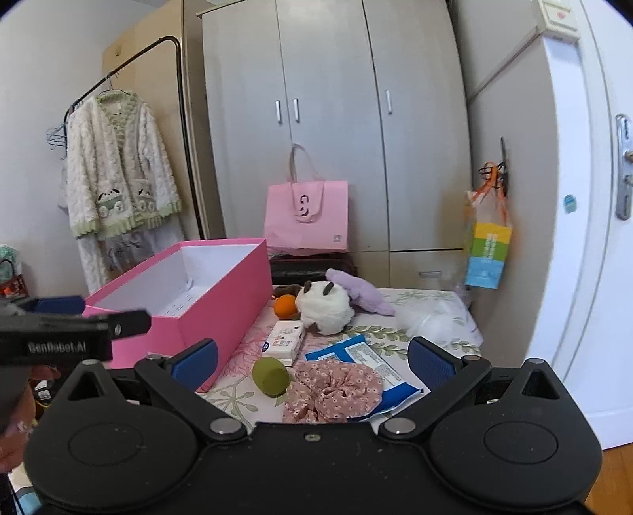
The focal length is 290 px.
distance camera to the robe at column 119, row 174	1008 millimeters
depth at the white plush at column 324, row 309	404 millimeters
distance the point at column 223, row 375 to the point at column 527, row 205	722 millimeters
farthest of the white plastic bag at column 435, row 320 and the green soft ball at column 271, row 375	the white plastic bag
